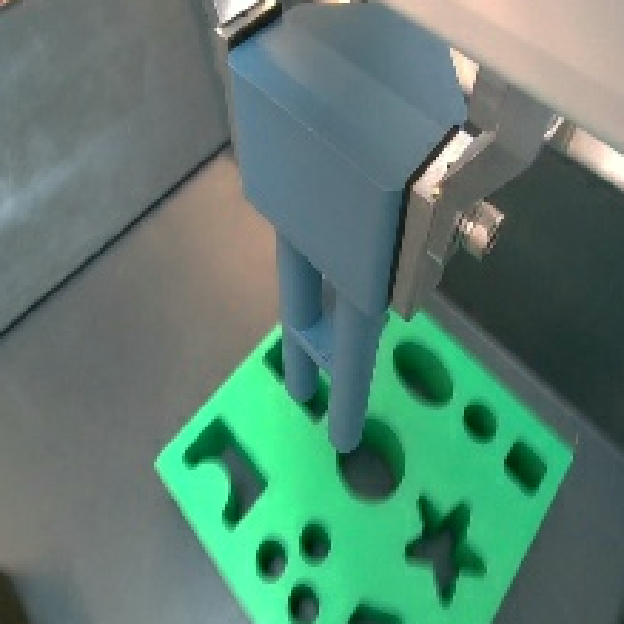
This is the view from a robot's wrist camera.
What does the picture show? A blue two-pronged piece held by a metal gripper above a green board with variously shaped holes, on a grey surface.
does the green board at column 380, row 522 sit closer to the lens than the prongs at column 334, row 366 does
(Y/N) N
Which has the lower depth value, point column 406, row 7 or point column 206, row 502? Point column 406, row 7
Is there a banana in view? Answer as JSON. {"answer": "no"}
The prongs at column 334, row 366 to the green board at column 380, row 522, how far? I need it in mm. Approximately 168 millimetres
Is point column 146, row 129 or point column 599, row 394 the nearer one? Point column 599, row 394
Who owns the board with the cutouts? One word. Unknown
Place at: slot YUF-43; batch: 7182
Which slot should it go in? Slot YUF-43
